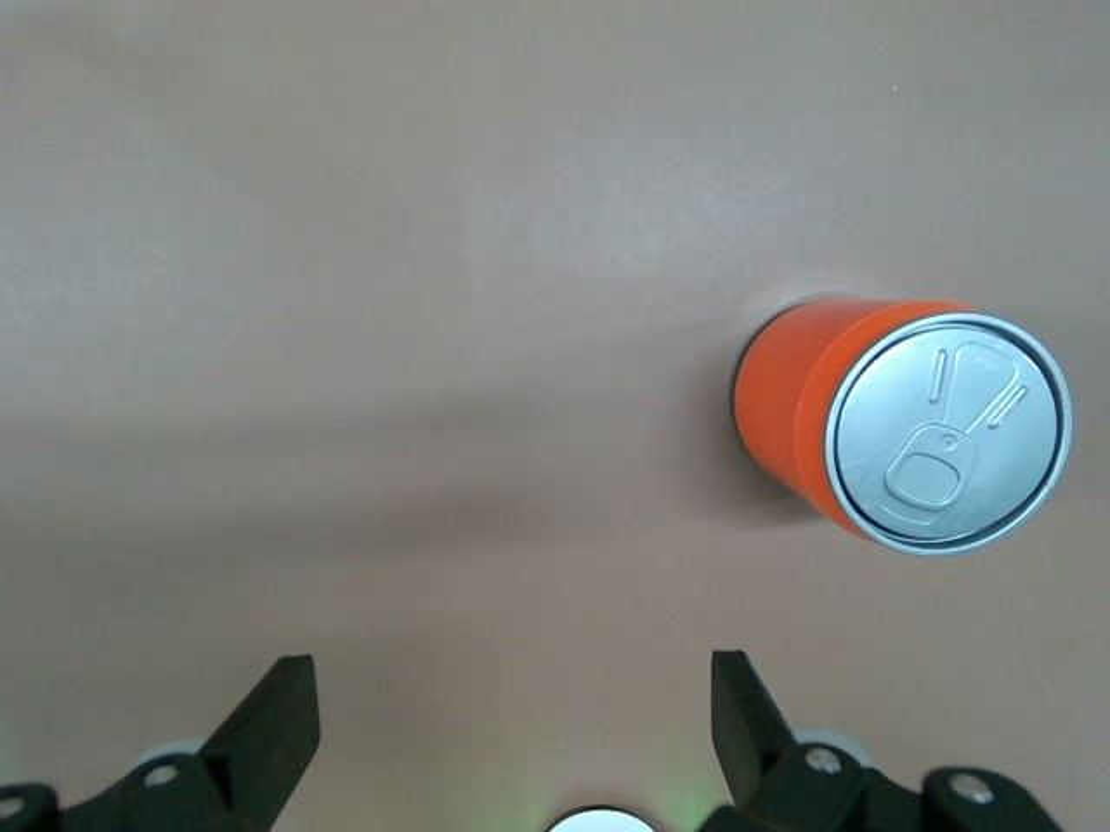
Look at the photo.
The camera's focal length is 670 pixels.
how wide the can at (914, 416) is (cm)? 16.5 centimetres or so.
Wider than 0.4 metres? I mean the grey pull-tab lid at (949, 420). No
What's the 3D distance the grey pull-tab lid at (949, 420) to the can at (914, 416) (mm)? It comes to 23 millimetres.
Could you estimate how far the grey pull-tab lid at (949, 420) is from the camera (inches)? Roughly 17.2 inches from the viewpoint.
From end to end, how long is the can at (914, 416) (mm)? It measures roughly 248 millimetres.
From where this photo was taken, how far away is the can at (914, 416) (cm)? Estimated at 43.7 centimetres.
